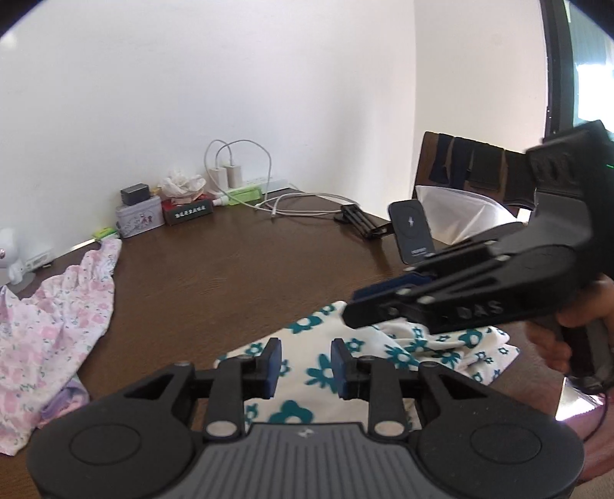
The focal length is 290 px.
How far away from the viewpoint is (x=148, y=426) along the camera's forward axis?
0.05 meters

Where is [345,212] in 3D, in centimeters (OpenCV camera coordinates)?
(7.5, -12.8, 54.7)

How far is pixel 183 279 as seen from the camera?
1.276ft

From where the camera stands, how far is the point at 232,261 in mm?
426

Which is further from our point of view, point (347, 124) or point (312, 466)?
point (347, 124)

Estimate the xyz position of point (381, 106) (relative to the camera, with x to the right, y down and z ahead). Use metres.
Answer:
(0.287, -0.661, 0.933)

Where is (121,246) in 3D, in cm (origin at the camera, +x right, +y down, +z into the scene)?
(-34.5, -5.9, 45.1)

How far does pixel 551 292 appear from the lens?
9.3 centimetres

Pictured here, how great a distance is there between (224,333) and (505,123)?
121.7cm

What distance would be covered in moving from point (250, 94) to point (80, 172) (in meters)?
0.47

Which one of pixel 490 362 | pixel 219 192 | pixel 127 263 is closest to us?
pixel 490 362

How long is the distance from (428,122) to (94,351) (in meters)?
1.35

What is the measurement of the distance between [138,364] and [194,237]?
306 mm

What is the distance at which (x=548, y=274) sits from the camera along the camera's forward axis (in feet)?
0.31

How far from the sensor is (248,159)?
718 millimetres

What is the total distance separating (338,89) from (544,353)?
92.8 cm

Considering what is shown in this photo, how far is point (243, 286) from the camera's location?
370mm

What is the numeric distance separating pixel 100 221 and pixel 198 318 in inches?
17.74

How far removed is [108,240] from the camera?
1.434 ft

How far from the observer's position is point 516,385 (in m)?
0.22

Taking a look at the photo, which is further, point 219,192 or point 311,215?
point 219,192

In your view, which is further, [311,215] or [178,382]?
[311,215]

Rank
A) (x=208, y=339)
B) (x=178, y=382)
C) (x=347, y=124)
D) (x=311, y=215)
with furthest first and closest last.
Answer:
(x=347, y=124), (x=311, y=215), (x=208, y=339), (x=178, y=382)
